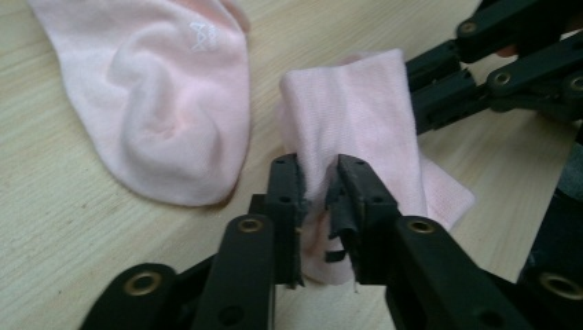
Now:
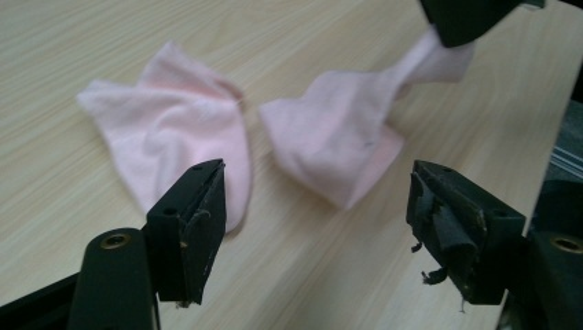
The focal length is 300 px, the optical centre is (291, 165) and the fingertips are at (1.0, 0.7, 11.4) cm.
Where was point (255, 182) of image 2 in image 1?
[252, 144]
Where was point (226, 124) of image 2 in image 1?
[227, 62]
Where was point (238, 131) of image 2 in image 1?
[241, 75]
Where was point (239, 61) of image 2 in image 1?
out of view
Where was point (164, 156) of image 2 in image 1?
[138, 88]
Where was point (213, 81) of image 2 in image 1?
[220, 1]
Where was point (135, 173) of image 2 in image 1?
[94, 105]
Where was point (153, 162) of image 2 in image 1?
[122, 95]
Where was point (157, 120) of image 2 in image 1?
[133, 36]
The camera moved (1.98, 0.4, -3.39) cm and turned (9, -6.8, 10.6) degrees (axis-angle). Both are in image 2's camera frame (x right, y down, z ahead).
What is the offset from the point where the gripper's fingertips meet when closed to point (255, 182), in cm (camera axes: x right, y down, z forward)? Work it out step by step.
Same point in image 1: (252, 144)
Lens distortion: small
Corrected for the turn = (252, 144) rotated by (-9, 6.8, -10.6) degrees = (289, 195)
Shift in x = 289 - 255 = 34 px
Pixels from centre = 289 - 291 = -2 px
Depth = (focal length * move right - pixels from centre * move ahead) / shift = (300 * 1.98 - (-2) * (-3.39)) / 34 = (594 - 6.78) / 34 = 587.22 / 34 = 17.3 cm
Right of the camera = (x - centre x) * depth / focal length = (255 - 291) * 17.3 / 300 = -2.1 cm
Down from the camera = (y - centre y) * depth / focal length = (182 - 165) * 17.3 / 300 = 1.0 cm
Offset = (right, down, depth) - fingertips = (-2.1, 1.0, 17.3) - (1.0, 0.7, 11.4) = (-3.1, 0.3, 5.9) cm
Between the fingers? no
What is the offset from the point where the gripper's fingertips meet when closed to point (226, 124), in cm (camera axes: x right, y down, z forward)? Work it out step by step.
Same point in image 1: (227, 62)
Lens distortion: small
Corrected for the turn = (227, 62) rotated by (-9, 6.8, -10.6) degrees = (252, 123)
Shift in x = 252 - 226 = 26 px
Pixels from centre = 252 - 291 = -39 px
Depth = (focal length * move right - pixels from centre * move ahead) / shift = (300 * 1.98 - (-39) * (-3.39)) / 26 = (594 - 132.21) / 26 = 461.79 / 26 = 17.8 cm
Right of the camera = (x - centre x) * depth / focal length = (226 - 291) * 17.8 / 300 = -3.9 cm
Down from the camera = (y - centre y) * depth / focal length = (124 - 165) * 17.8 / 300 = -2.4 cm
Offset = (right, down, depth) - fingertips = (-3.9, -2.4, 17.8) - (1.0, 0.7, 11.4) = (-4.9, -3.1, 6.4) cm
Between the fingers? no
